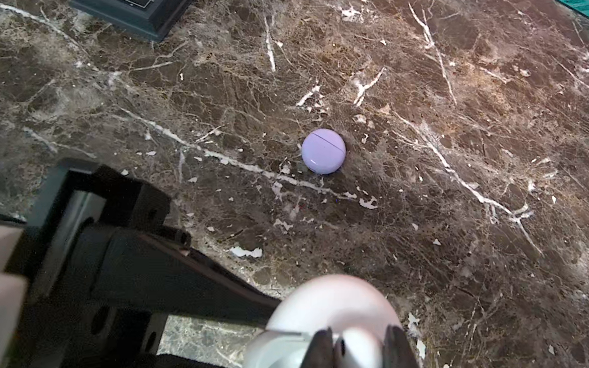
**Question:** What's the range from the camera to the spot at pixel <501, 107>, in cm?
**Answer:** 41.0 cm

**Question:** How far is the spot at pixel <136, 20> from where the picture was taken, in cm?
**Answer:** 42.4 cm

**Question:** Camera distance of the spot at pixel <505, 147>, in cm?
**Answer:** 39.2 cm

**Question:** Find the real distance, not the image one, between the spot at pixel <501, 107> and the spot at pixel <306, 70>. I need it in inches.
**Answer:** 10.4 in

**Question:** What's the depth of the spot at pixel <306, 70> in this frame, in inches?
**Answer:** 16.9 in

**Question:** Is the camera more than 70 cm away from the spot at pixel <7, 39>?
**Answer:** nope

